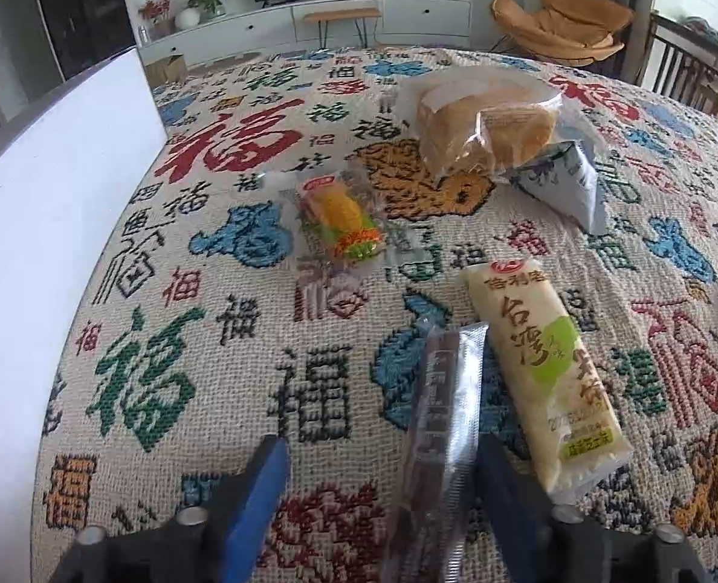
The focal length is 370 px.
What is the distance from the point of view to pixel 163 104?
0.375 meters

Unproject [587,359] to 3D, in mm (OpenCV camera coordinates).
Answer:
(82, 22, 114)

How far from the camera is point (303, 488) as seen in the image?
0.110 meters

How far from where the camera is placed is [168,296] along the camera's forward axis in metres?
0.169

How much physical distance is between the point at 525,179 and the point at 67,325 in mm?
271

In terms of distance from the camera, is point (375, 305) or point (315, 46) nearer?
point (375, 305)

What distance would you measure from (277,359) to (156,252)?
0.111 metres

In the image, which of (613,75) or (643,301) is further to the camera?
(613,75)

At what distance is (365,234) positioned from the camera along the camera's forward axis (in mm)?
157

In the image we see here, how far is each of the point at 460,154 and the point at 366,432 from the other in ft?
0.460

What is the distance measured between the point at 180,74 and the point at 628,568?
293.4 centimetres

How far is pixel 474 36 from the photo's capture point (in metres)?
2.079

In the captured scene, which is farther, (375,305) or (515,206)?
(515,206)

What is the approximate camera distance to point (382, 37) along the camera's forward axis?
212.6cm

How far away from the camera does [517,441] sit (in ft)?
0.373

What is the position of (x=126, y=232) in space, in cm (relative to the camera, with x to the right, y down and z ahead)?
(-15.2, -4.4, 20.9)

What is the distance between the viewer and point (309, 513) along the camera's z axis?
0.104 m
